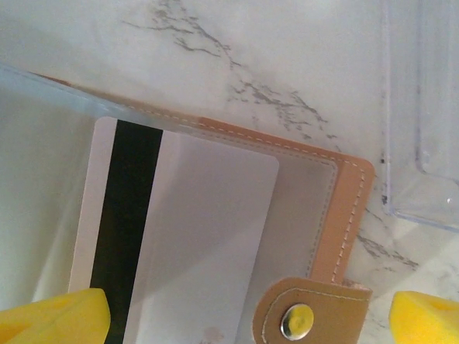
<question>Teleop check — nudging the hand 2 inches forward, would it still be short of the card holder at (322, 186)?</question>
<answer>no</answer>
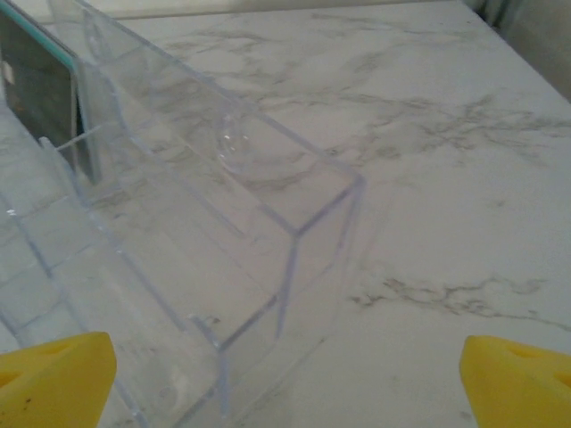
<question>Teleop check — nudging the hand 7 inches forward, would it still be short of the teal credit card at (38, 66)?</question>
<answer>no</answer>
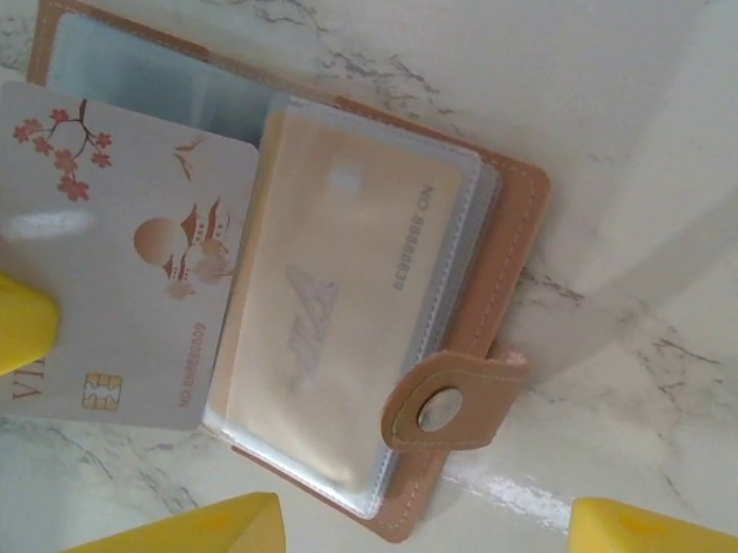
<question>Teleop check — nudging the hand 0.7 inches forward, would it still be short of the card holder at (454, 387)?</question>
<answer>yes</answer>
